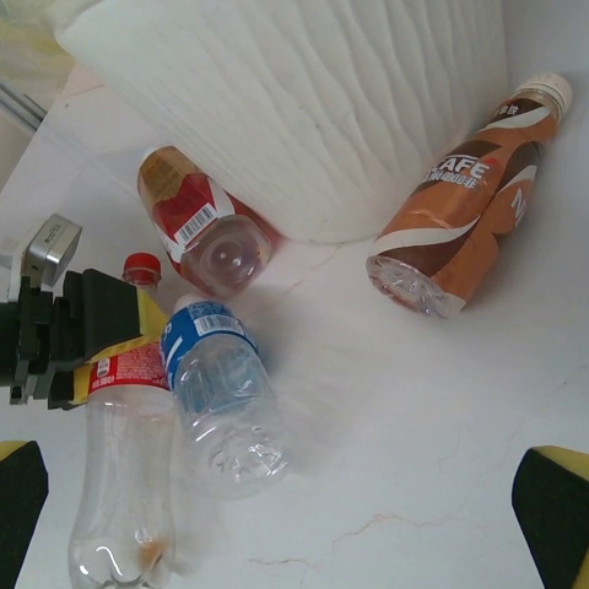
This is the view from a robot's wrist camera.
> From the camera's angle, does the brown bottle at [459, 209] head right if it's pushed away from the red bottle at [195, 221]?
Yes.
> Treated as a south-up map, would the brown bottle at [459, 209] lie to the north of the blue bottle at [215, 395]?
No.
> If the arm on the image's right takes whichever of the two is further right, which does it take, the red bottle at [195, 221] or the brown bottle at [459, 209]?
The brown bottle.
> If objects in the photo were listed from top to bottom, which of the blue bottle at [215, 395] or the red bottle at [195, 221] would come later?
The blue bottle.
